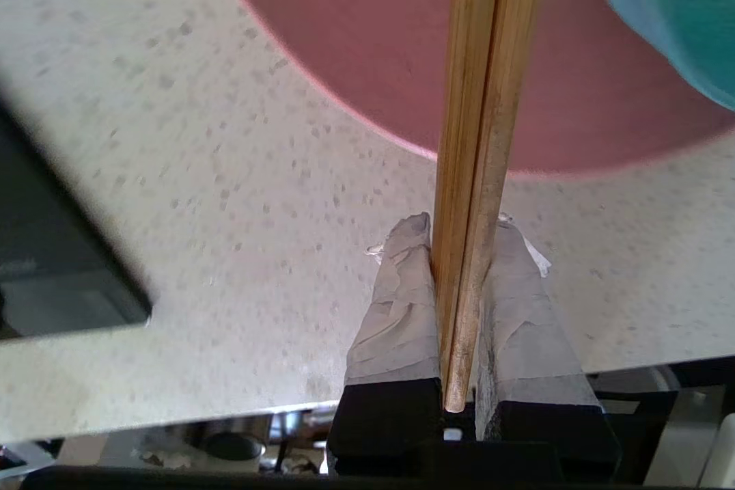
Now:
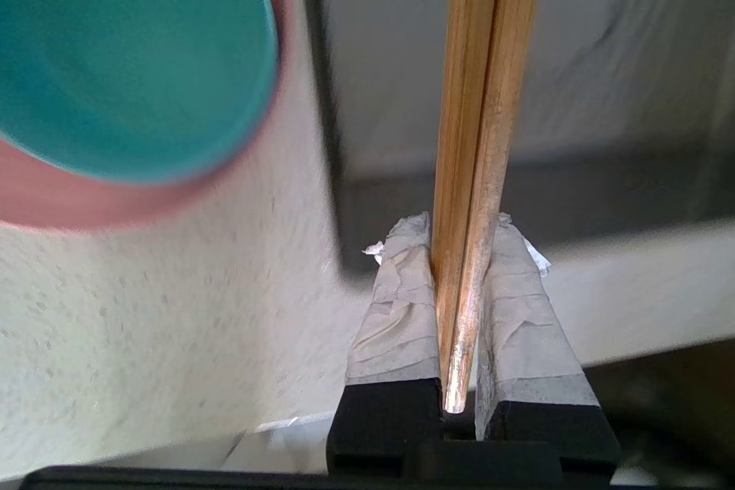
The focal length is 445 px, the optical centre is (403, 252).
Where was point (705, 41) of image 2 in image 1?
out of view
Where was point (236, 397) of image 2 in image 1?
[583, 341]
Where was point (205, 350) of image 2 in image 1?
[577, 292]
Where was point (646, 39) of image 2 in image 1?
out of view
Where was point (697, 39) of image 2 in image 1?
out of view
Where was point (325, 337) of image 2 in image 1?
[717, 283]
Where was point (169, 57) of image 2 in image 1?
out of view
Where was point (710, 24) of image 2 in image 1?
out of view
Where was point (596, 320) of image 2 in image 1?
out of view
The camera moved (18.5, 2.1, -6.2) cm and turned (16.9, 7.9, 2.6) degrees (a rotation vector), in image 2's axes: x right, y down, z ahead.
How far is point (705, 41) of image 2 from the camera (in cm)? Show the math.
Match in image 1: out of view, so can't triangulate
Estimated depth ≈ 37.0 cm
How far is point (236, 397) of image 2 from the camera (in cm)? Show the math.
Match in image 1: (583, 341)
Lens distortion: small
With the camera's turn undone = (583, 341) rotated by (-16.9, -7.9, -2.6) degrees = (537, 475)
Parallax in x = 537 - 236 = 301 px
Pixels from centre = 537 - 403 = 134 px
Depth = (focal length × move right - pixels from centre × move ahead) / parallax = (445 × 18.5 - 134 × (-6.2)) / 301 = (8232.5 - (-830.8)) / 301 = 9063.3 / 301 = 30.1 cm
